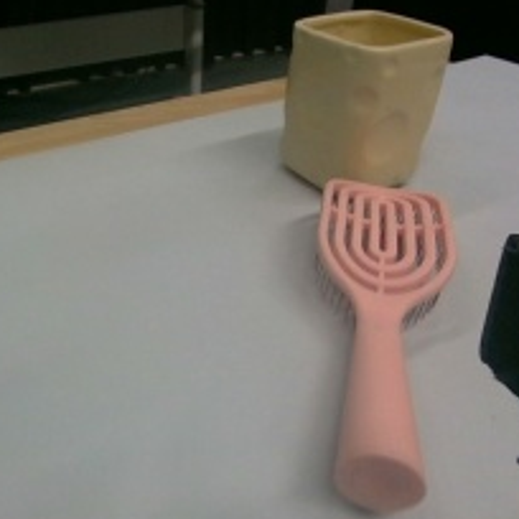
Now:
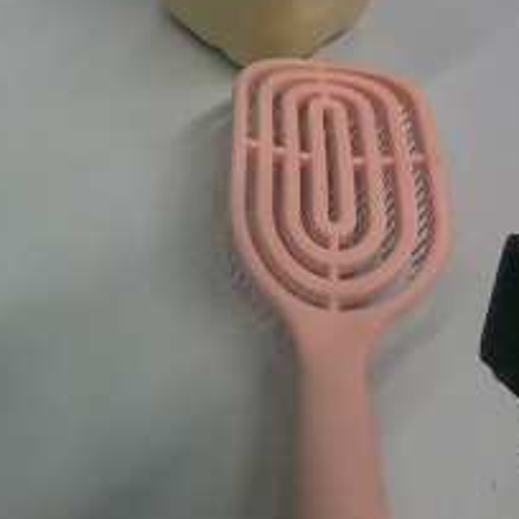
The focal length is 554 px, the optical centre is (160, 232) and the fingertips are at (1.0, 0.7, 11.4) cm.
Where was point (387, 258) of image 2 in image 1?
[416, 270]
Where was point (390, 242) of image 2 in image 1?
[418, 264]
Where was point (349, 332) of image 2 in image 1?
[390, 305]
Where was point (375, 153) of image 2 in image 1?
[411, 224]
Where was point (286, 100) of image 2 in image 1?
[357, 197]
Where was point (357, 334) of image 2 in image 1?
[395, 306]
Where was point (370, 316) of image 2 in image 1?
[404, 297]
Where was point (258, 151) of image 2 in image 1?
[337, 213]
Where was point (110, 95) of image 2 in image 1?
[242, 202]
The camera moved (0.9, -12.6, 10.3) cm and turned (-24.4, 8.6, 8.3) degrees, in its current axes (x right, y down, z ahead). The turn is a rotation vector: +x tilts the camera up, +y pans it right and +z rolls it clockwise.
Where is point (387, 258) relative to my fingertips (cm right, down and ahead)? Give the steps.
In image 1: (416, 270)
Lens distortion: small
Corrected for the turn = (416, 270) rotated by (24.4, -8.6, -8.3) degrees = (321, -3)
Parallax in y = -3 - 258 = -261 px
Pixels from centre = -3 - 232 = -235 px
Depth = (focal length * move down - pixels from centre * move ahead) / parallax = (554 * (-12.6) - (-235) * 10.3) / (-261) = (-6980.4 - (-2420.5)) / (-261) = -4559.9 / (-261) = 17.5 cm
Right of the camera = (x - centre x) * depth / focal length = (387 - 160) * 17.5 / 554 = 7.2 cm
Down from the camera = (y - centre y) * depth / focal length = (258 - 232) * 17.5 / 554 = 0.8 cm
From the fingertips = (right, down, depth) - fingertips = (7.2, 0.8, 17.5) - (1.0, 0.7, 11.4) = (6.2, 0.1, 6.1) cm
Would closing now pinch that exact spot? no
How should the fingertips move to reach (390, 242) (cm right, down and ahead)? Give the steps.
In image 1: (418, 264)
Lens distortion: small
Corrected for the turn = (418, 264) rotated by (24.4, -8.6, -8.3) degrees = (323, -10)
Parallax in y = -10 - 242 = -252 px
Pixels from centre = -10 - 232 = -242 px
Depth = (focal length * move down - pixels from centre * move ahead) / parallax = (554 * (-12.6) - (-242) * 10.3) / (-252) = (-6980.4 - (-2492.6)) / (-252) = -4487.8 / (-252) = 17.8 cm
Right of the camera = (x - centre x) * depth / focal length = (390 - 160) * 17.8 / 554 = 7.4 cm
Down from the camera = (y - centre y) * depth / focal length = (242 - 232) * 17.8 / 554 = 0.3 cm
From the fingertips = (right, down, depth) - fingertips = (7.4, 0.3, 17.8) - (1.0, 0.7, 11.4) = (6.4, -0.4, 6.4) cm
Would closing now pinch that exact spot? no
